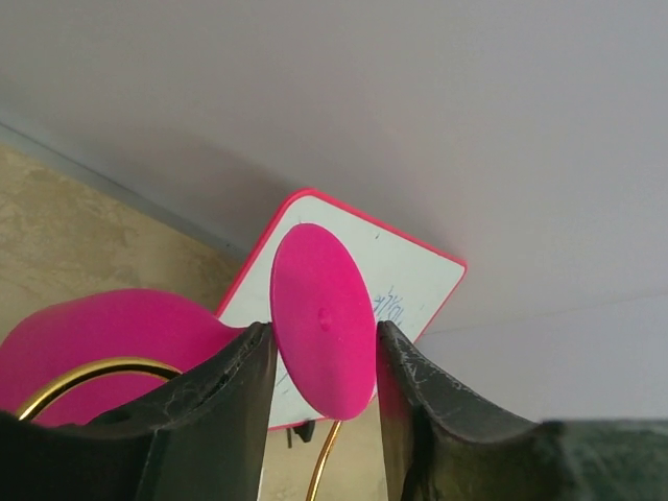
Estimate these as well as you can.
1. the pink foot disc at (323, 313) or the point at (576, 216) nearer to camera
Answer in a sentence.
Of the pink foot disc at (323, 313) and the point at (576, 216), the one in front from the camera's view is the pink foot disc at (323, 313).
2. the point at (293, 189) or the point at (455, 360) nearer to camera
Answer in a sentence.
Of the point at (293, 189) and the point at (455, 360), the one in front from the camera's view is the point at (293, 189).
3. the point at (580, 249) or the point at (360, 88) nearer to camera
Answer in a sentence.
Of the point at (580, 249) and the point at (360, 88), the one in front from the camera's view is the point at (360, 88).
4. the point at (616, 251) or the point at (355, 117) nearer to camera
Answer in a sentence.
Of the point at (616, 251) and the point at (355, 117), the one in front from the camera's view is the point at (355, 117).
5. Find the real distance, not the image one, between the pink foot disc at (323, 313) and the point at (455, 360). (Unit: centimeters) Answer in a sentence.
The direct distance between the pink foot disc at (323, 313) and the point at (455, 360) works out to 93.0 cm.
6. In three-dimensional space, how far apart are the point at (576, 216) and the point at (360, 88) (centimeters)? Answer in a sentence.
The point at (360, 88) lies at a distance from the point at (576, 216) of about 35.3 cm.
7. For the log: distance between the point at (355, 117) and the point at (293, 189) (centimeters)? Answer in a sentence.
Taking depth into account, the point at (355, 117) and the point at (293, 189) are 13.4 cm apart.
